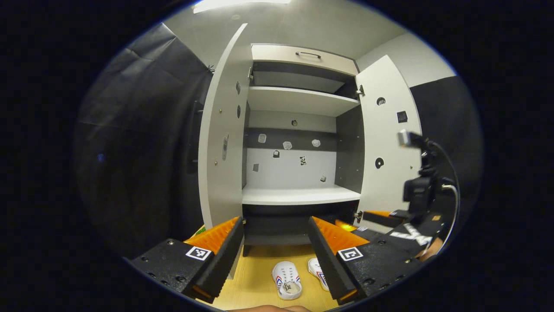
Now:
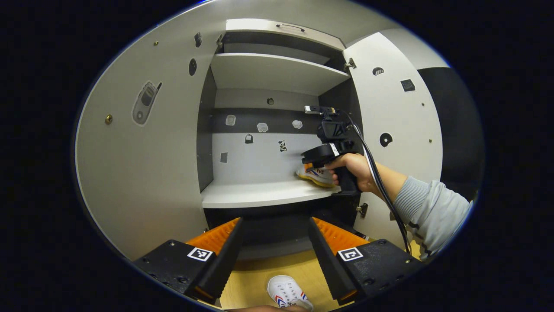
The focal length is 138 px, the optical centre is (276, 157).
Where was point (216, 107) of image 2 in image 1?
[250, 127]
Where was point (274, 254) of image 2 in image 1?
[285, 243]
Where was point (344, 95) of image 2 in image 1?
[354, 119]
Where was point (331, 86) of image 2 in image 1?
[345, 110]
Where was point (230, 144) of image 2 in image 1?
[261, 158]
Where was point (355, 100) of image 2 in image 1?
[362, 126]
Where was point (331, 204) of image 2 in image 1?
[338, 208]
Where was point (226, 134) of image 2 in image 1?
[258, 149]
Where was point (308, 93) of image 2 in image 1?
[327, 115]
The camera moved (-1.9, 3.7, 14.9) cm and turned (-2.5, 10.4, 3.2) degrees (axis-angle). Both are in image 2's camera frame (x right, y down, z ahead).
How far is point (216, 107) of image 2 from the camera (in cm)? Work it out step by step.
Same point in image 1: (250, 127)
Lens distortion: too large to triangulate
Depth: about 50.7 cm
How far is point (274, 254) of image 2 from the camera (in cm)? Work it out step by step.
Same point in image 1: (285, 243)
Lens distortion: too large to triangulate
Depth: about 31.5 cm
